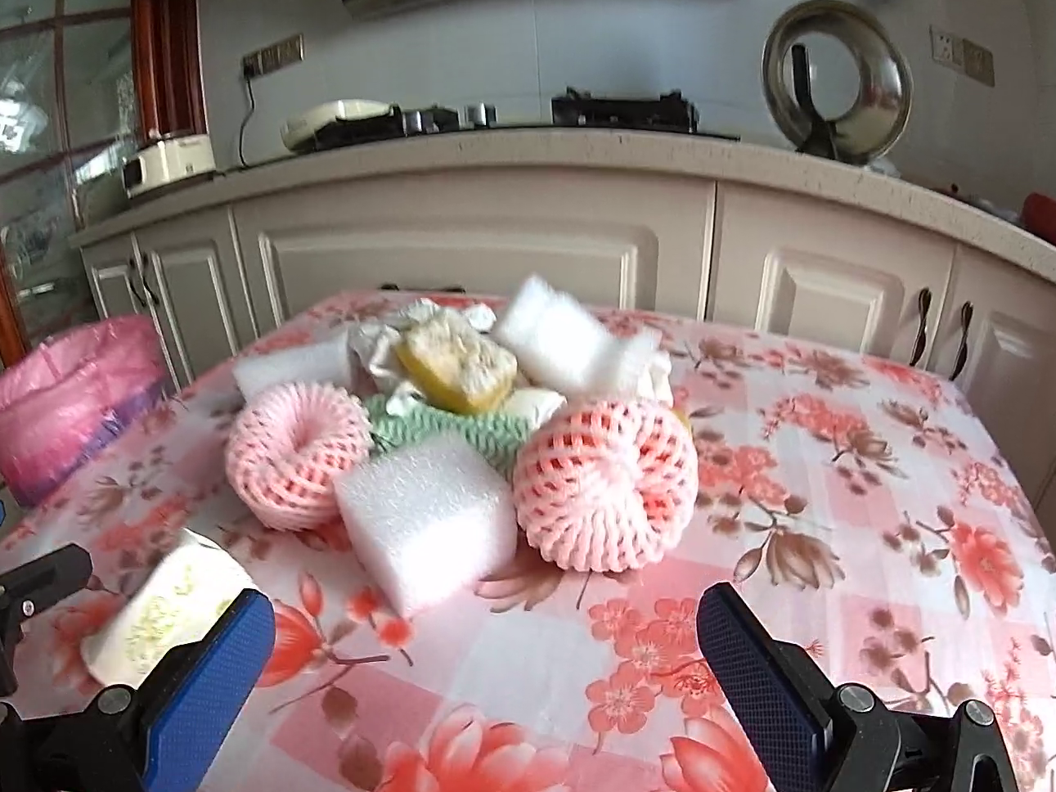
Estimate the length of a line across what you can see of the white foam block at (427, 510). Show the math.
Real size ≈ 7.3 cm
Opposite edges: (400, 449), (462, 587)
Apparent size = √((462 - 400)² + (587 - 449)²) = 151 px
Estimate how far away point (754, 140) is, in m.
0.775
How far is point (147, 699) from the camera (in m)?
0.067
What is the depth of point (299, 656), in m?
0.211
